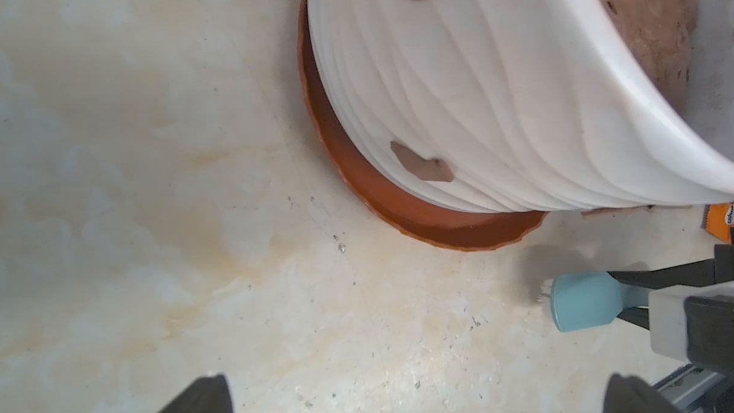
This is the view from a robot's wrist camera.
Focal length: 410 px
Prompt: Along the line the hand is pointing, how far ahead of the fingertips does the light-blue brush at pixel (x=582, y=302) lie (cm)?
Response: 14.8

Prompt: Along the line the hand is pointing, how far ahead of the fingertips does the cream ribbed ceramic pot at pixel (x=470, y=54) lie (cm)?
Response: 5.3

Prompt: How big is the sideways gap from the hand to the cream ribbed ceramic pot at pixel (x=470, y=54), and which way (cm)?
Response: right: 2.0

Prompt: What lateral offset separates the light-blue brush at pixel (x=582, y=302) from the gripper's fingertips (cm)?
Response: right: 12.7

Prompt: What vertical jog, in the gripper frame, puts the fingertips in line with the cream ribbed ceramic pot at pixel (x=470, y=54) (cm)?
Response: up: 5.8

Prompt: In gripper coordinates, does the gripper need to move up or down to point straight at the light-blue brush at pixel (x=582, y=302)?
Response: down

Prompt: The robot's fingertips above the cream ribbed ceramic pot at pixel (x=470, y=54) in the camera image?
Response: no

